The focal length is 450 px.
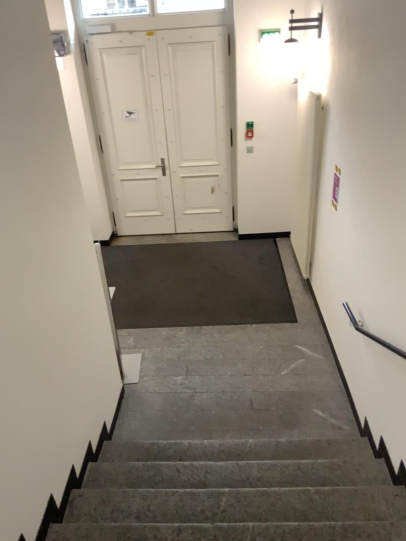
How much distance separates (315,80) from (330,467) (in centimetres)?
353

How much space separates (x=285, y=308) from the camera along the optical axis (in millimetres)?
4902

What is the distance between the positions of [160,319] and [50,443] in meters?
2.62

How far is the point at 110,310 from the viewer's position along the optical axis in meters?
3.66

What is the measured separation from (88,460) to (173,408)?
96 cm

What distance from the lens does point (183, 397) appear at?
388cm

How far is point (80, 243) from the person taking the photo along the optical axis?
2.87 meters

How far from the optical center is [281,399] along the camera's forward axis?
3766 mm

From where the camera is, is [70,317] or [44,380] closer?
[44,380]

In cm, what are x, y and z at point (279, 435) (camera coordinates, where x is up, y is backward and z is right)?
(-127, -333, 57)

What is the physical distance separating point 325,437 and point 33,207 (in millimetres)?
2567

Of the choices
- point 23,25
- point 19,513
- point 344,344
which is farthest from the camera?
point 344,344

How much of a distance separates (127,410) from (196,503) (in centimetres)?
138

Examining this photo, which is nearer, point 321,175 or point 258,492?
point 258,492

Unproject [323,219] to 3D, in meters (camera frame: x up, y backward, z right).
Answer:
(0.46, -4.60, 1.24)

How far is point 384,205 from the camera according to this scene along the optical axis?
8.99 feet

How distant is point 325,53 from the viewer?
419 centimetres

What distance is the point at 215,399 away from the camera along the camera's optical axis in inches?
151

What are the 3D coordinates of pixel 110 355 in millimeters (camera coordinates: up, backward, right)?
(-708, -3516, -721)

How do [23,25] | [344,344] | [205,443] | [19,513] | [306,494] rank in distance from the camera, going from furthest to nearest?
[344,344]
[205,443]
[306,494]
[23,25]
[19,513]

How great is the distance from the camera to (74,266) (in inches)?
107

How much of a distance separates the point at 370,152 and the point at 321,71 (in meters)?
1.77

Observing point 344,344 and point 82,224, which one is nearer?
point 82,224
